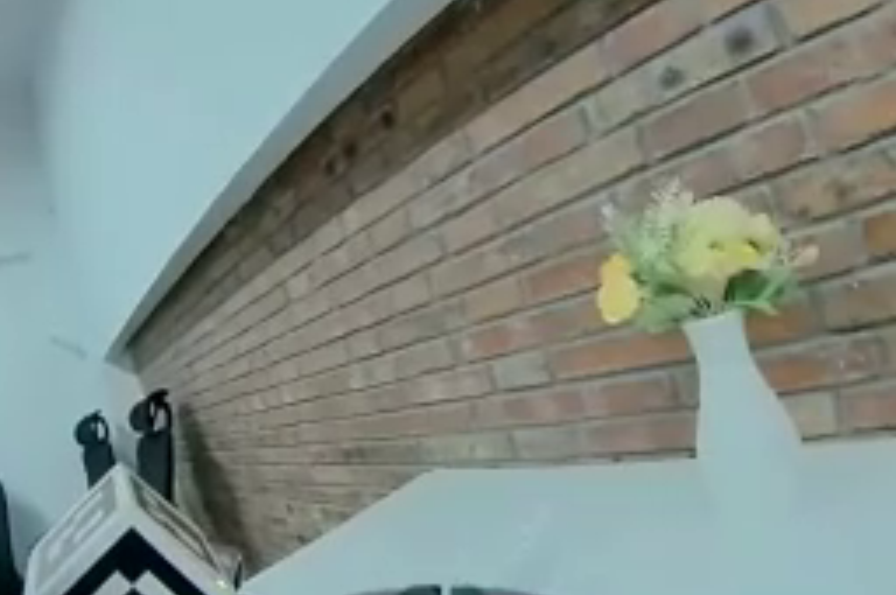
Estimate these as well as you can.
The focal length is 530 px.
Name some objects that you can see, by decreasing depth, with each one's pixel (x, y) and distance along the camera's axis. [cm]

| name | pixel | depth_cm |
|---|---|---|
| black office chair | [152, 421] | 189.7 |
| yellow flower bouquet | [684, 257] | 43.1 |
| white vase | [747, 446] | 42.8 |

